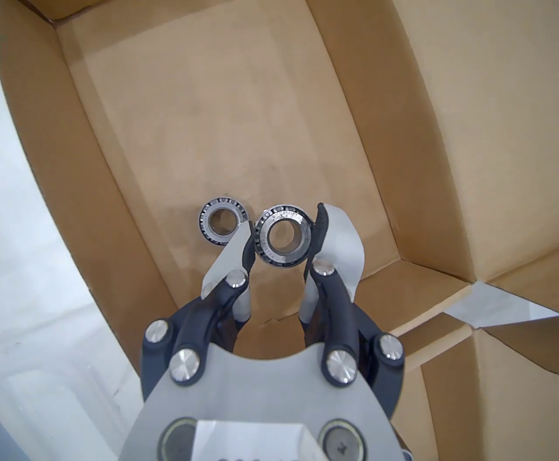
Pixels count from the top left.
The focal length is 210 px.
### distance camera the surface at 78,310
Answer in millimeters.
Its depth is about 164 mm.

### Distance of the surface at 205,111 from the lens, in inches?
Roughly 6.3 in from the viewpoint.

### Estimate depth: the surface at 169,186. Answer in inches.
About 6.3 in.

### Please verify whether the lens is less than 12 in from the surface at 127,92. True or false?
true

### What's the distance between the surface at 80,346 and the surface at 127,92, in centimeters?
About 21.3 cm apart.

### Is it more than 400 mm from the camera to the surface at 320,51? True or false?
false

